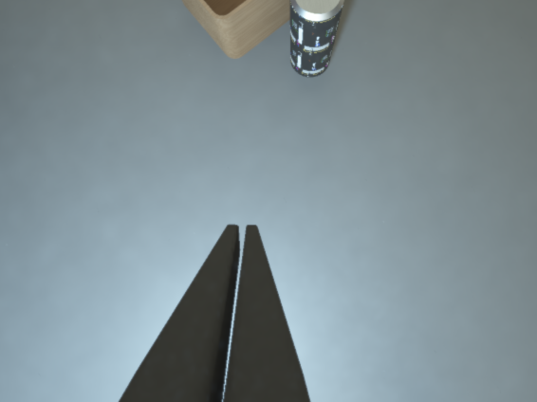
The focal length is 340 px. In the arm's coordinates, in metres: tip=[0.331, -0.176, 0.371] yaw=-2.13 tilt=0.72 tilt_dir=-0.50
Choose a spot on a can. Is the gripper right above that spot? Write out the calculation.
Can: at (314, 21)
Spot straight below the gripper: (278, 229)
Error right in the image ≈ 0.036 m
Error up in the image ≈ 0.201 m
Image right, in the arm's axes = (cos(yaw), sin(yaw)) = (cos(-2.13), sin(-2.13)) = (-0.531, -0.848)
Image up, in the arm's axes = (-sin(yaw), cos(yaw)) = (0.848, -0.531)
Move = error right × image right + error up × image up = 0.036 × (-0.531, -0.848) + 0.201 × (0.848, -0.531) = (0.151, -0.137) m
Target = tip + move = (0.331, -0.176) + (0.151, -0.137) = (0.482, -0.313) m
Length of the move = √(0.151² + (-0.137)²) = 0.204 m
Lined up (within 0.02 m)? 0.204 ≥ 0.02, so no
